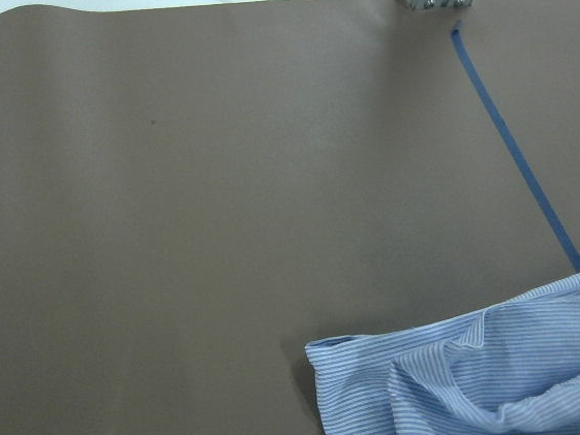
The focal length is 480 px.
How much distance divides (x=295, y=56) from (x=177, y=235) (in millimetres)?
189

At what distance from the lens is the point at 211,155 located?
349mm

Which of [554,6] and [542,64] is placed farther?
[554,6]

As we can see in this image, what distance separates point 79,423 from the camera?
0.256 metres

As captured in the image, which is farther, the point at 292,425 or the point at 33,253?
the point at 33,253

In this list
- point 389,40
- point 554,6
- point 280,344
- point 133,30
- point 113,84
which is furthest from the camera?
point 554,6

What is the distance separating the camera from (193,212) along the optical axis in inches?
12.81

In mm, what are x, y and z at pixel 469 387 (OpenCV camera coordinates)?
(110, 105, 291)

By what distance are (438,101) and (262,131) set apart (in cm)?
15.5

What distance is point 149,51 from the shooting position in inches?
15.16

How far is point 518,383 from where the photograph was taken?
0.295m

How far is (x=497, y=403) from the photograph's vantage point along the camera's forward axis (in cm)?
28.8

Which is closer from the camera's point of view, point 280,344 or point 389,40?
point 280,344

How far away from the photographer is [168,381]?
27.3 cm

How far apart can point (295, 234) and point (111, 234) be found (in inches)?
4.71

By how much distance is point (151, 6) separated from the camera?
55.3 cm

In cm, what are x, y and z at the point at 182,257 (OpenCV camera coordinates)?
(-6.9, 2.6, 30.9)

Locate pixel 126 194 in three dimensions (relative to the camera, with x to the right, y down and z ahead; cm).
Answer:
(-10.9, -1.5, 32.4)

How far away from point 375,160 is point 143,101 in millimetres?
180

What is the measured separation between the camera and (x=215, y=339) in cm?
28.8

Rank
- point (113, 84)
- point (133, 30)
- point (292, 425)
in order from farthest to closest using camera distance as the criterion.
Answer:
point (133, 30)
point (113, 84)
point (292, 425)

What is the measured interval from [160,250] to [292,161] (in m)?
0.115

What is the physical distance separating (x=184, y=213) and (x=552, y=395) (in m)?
0.260
